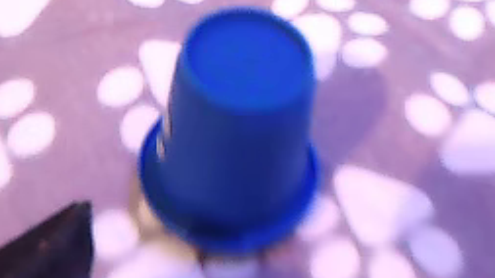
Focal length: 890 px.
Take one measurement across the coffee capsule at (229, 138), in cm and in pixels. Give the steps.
Physical size ≈ 4.7 cm
Edges: (229, 8), (229, 255)
Size in pixels = 255 − 8 = 247 px
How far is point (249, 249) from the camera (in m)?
0.170
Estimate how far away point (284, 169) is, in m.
0.163
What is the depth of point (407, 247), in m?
0.179
